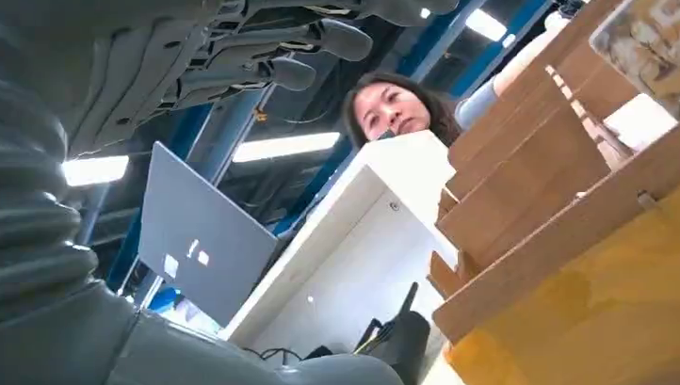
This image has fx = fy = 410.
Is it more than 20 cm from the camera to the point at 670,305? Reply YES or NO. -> NO
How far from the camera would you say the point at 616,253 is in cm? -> 12.7 cm
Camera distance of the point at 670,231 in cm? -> 11.9 cm
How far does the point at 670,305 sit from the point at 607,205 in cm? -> 3.6 cm
